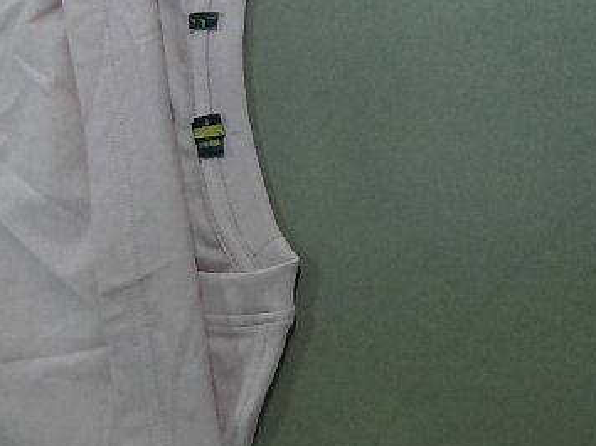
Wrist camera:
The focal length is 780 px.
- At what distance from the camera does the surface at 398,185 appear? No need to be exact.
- Relative to the camera, the surface at 398,185 sits at a depth of 29 centimeters.
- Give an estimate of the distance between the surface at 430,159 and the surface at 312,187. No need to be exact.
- The straight-line distance between the surface at 430,159 and the surface at 312,187 is 5 centimeters.
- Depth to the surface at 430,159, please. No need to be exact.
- From the viewpoint of this photo, the surface at 430,159 is 29 centimeters away.
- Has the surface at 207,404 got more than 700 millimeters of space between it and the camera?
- No
